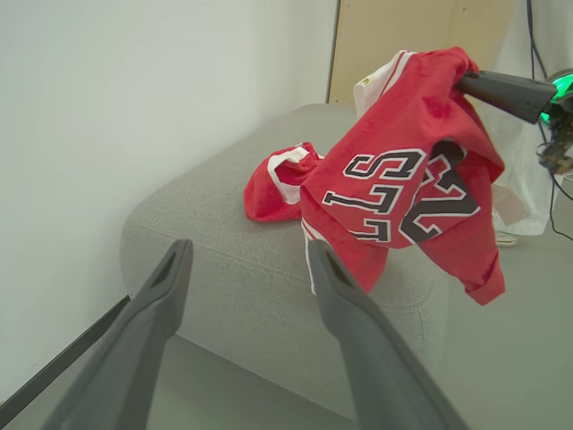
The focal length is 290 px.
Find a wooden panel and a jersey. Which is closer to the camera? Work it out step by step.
Wooden panel: at (400, 30), depth ≈ 145.2 cm
Jersey: at (400, 180), depth ≈ 20.8 cm
Compare the depths: 20.8 < 145.2
Closer to the camera: jersey
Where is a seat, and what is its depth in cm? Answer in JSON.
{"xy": [209, 239], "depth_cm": 44.2}
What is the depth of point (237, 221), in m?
0.451
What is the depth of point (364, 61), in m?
1.532
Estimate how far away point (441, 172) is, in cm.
23.2
